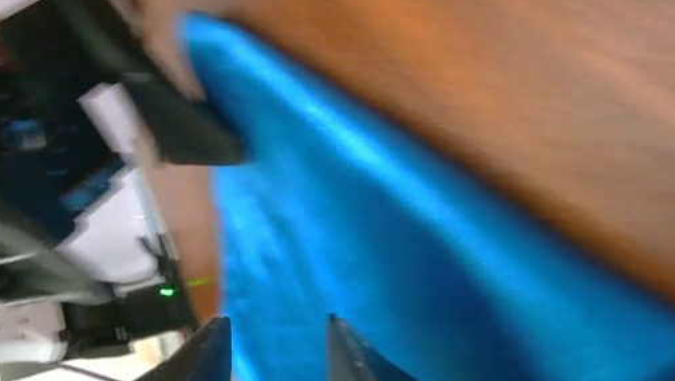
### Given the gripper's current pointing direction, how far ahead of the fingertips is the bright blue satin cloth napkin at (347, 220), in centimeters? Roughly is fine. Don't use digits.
Three centimetres

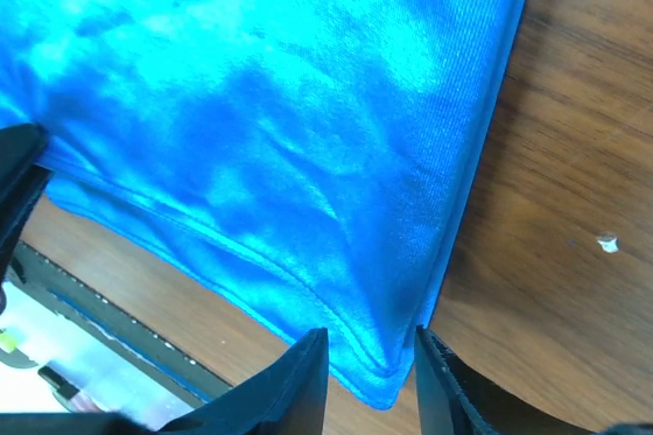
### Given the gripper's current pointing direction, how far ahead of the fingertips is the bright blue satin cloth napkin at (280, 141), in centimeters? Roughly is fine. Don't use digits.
Five centimetres

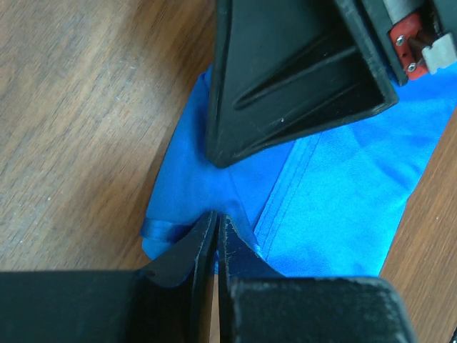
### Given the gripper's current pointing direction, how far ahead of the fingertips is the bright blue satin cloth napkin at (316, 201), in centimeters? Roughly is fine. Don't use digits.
Two centimetres

